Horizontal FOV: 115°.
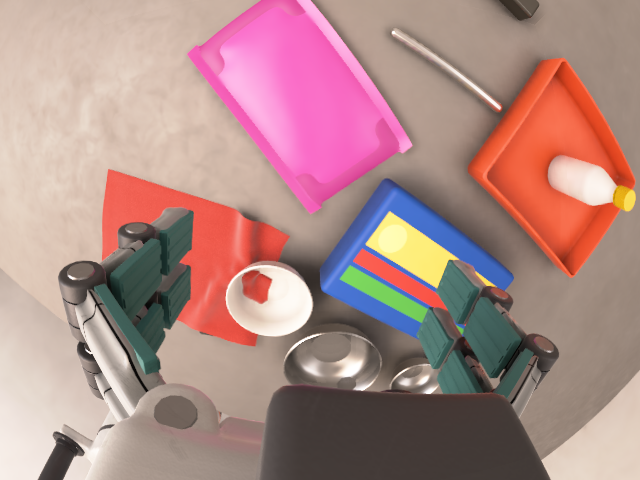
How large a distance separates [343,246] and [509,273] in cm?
24.4

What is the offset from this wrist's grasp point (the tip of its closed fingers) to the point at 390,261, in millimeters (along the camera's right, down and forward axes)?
(87, 7, 231)

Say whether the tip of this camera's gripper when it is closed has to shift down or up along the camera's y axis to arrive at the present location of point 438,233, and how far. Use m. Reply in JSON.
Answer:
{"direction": "up", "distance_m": 0.027}

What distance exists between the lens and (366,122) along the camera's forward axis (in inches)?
14.33

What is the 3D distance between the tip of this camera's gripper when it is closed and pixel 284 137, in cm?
26.3

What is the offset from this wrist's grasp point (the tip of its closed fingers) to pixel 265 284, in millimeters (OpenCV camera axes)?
(-75, 44, 294)

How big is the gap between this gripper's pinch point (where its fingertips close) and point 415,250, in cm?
25.5

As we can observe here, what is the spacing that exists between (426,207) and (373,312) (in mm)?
153

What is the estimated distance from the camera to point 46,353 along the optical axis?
3.458ft

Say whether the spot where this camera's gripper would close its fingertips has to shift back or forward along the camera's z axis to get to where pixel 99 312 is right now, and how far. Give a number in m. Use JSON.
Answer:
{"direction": "back", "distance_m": 0.086}

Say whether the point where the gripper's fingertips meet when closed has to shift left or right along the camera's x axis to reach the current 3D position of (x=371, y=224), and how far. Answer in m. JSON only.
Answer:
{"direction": "right", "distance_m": 0.061}

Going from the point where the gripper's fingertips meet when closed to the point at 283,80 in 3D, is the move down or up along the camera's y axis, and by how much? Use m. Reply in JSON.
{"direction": "up", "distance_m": 0.204}

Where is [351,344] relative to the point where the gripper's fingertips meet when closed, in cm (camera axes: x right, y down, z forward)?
(5.3, 15.0, 34.8)

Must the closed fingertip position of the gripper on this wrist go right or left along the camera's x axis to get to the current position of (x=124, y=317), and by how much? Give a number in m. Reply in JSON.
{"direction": "left", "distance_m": 0.044}

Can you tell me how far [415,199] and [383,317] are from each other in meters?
0.16

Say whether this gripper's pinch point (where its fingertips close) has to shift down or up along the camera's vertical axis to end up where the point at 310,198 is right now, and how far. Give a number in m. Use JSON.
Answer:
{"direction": "up", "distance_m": 0.072}

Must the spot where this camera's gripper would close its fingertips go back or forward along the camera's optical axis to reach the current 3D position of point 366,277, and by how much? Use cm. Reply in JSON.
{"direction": "forward", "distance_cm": 23.8}

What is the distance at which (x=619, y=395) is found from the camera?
87.9 centimetres

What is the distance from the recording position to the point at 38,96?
0.32 m

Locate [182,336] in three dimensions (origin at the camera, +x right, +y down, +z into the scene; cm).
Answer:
(-23.5, 16.5, 49.4)
